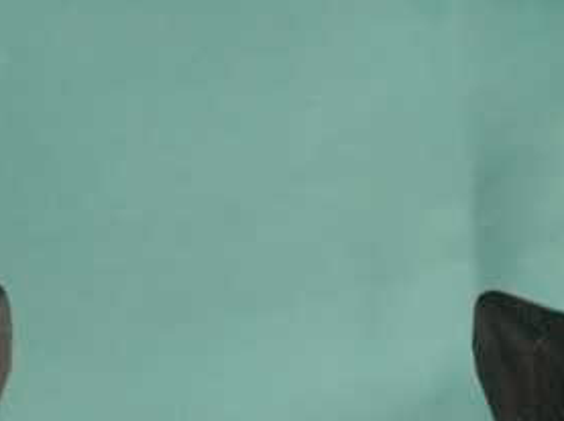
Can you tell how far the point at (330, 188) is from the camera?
42.6 cm.

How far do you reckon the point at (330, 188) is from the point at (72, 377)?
10.7 cm.

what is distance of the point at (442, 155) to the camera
43.0 cm.

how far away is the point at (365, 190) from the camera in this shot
42.9 cm.

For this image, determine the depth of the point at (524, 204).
44.2 cm.

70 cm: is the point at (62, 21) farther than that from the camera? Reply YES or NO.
NO.

